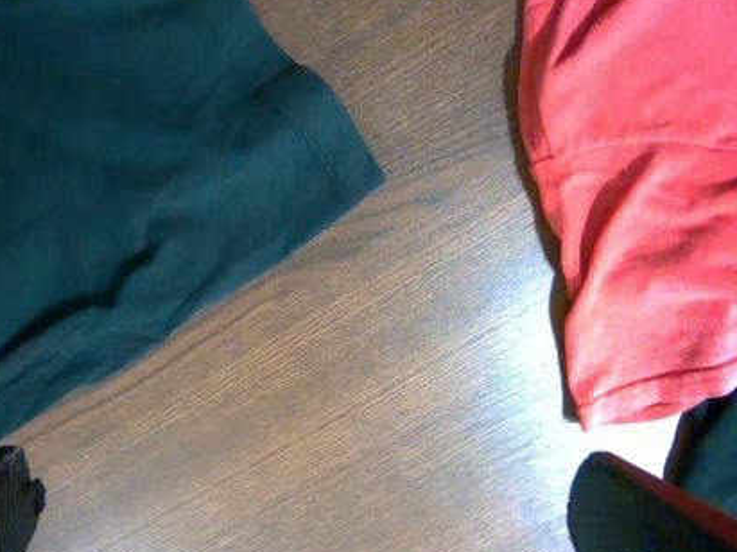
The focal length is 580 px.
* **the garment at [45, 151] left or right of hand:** left
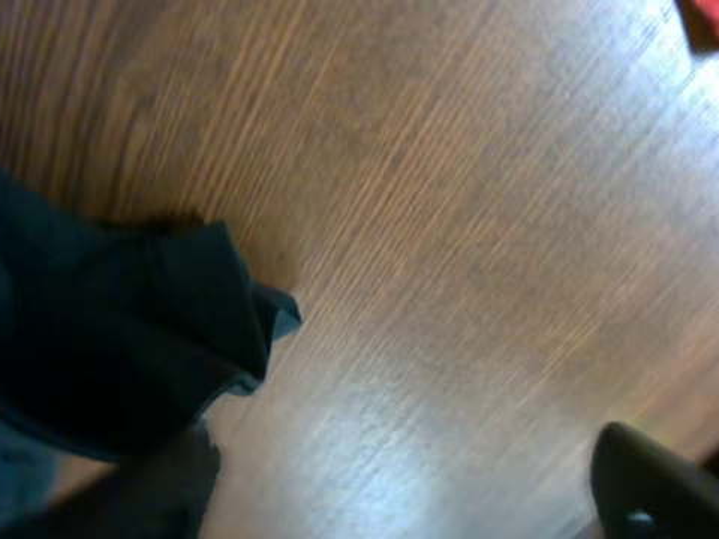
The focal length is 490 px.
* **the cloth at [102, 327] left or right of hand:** left
